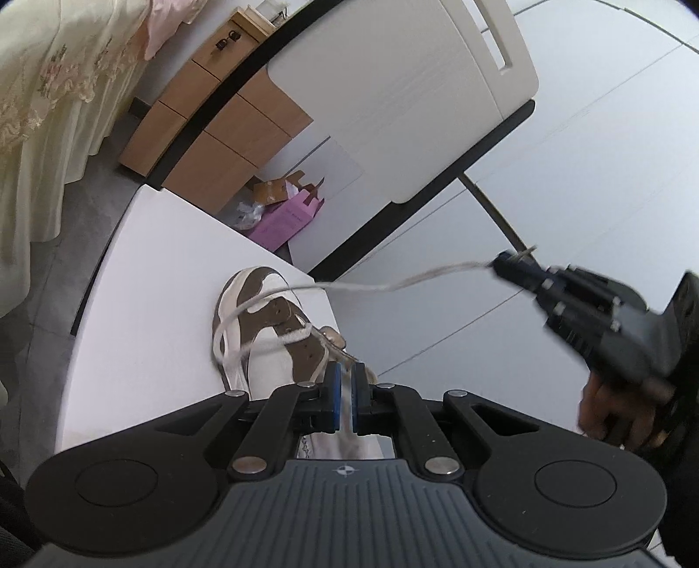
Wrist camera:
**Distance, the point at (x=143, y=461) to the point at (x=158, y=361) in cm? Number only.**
20.4

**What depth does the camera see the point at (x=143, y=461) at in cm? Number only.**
5.3

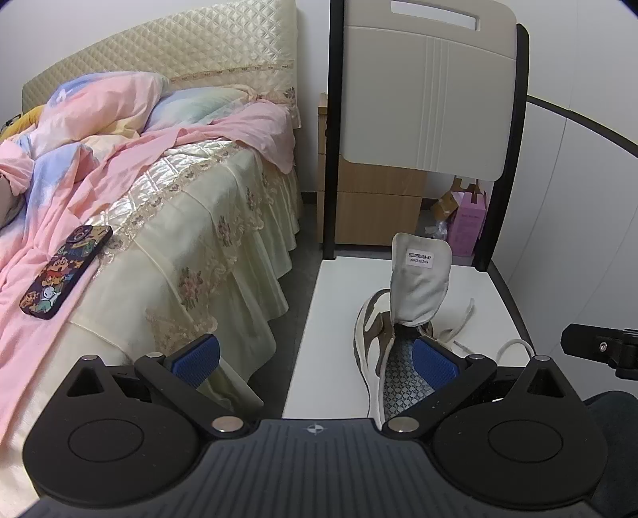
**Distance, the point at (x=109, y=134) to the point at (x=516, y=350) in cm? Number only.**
111.5

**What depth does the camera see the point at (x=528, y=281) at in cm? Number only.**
81.0

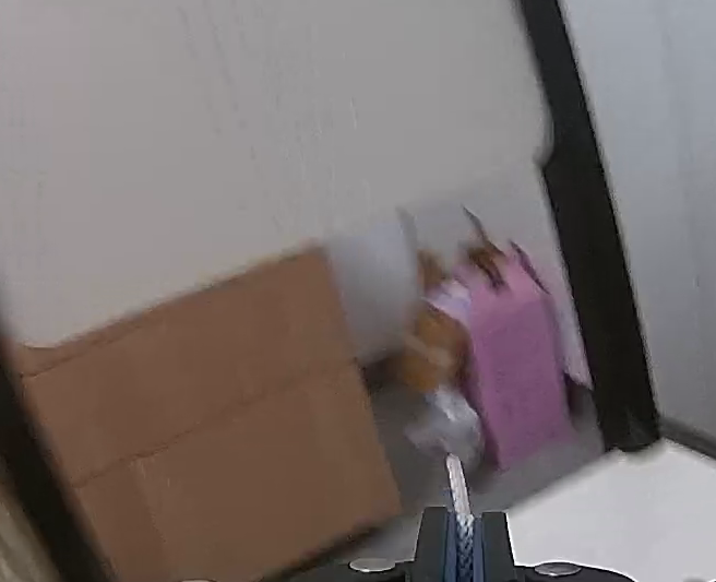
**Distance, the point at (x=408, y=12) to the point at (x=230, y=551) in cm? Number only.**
78.2

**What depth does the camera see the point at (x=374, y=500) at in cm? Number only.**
107.6

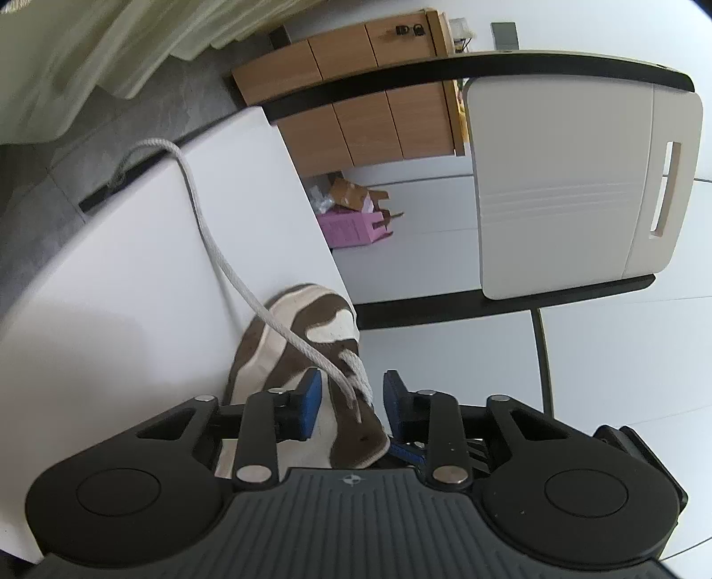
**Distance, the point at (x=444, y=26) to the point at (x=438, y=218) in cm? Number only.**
69.7

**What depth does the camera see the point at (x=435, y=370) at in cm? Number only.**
79.1

